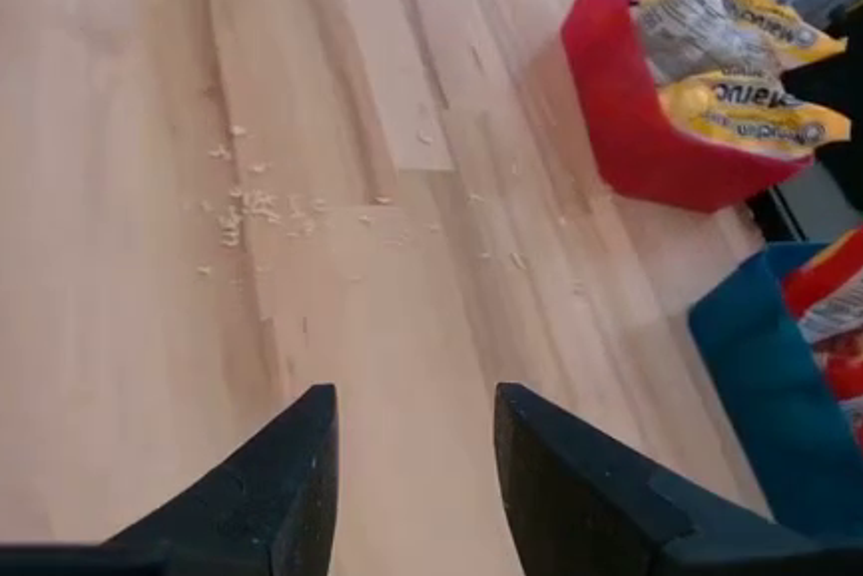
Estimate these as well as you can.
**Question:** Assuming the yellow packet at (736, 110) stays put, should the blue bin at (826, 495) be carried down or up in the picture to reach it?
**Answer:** up

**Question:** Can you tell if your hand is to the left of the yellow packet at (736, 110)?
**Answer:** Yes

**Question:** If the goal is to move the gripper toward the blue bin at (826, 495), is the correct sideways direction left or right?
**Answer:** right

